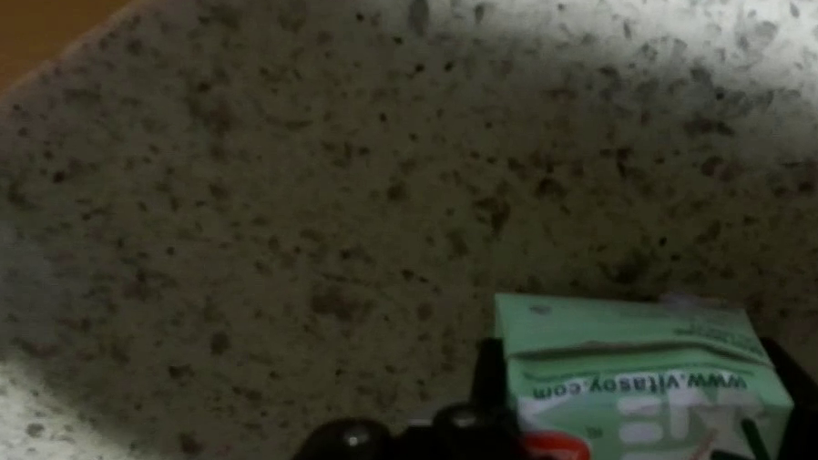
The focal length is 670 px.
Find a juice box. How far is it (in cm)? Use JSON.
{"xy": [651, 402], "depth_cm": 13.4}
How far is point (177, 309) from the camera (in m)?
0.187
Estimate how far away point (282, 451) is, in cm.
20.5
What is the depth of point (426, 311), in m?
0.181
